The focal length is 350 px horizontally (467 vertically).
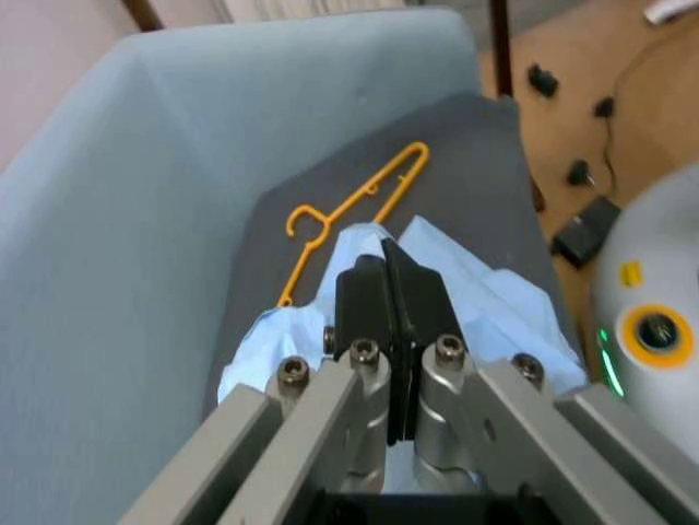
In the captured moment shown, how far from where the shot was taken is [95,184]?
55.1 centimetres

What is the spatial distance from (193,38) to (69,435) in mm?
571

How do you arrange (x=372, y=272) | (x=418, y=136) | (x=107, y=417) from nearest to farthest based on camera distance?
(x=372, y=272)
(x=107, y=417)
(x=418, y=136)

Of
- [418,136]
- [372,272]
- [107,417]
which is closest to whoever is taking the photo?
[372,272]

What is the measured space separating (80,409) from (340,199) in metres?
0.488

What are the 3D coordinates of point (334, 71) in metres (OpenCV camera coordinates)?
(-0.022, -0.280, 0.682)

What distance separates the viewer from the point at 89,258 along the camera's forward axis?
0.519 m

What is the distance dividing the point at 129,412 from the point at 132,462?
2.09 inches

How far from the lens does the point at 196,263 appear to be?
68.8 cm

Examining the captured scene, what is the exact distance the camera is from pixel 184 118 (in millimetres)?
735

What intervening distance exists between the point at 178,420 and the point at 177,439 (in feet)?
0.074

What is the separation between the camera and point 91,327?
502 mm

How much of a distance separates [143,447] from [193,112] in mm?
503

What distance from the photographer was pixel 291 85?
721 millimetres

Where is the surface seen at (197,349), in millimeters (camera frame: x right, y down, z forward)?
(-275, 117, 650)

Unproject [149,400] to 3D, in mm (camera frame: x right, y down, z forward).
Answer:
(-311, 160, 554)

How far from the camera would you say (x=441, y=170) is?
24.71 inches

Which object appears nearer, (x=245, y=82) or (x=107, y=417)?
(x=107, y=417)

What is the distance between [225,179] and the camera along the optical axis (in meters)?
0.808

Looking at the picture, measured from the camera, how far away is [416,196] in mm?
627

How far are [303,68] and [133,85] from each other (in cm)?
31.5

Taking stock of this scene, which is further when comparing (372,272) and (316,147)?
(316,147)

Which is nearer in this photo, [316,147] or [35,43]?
[35,43]
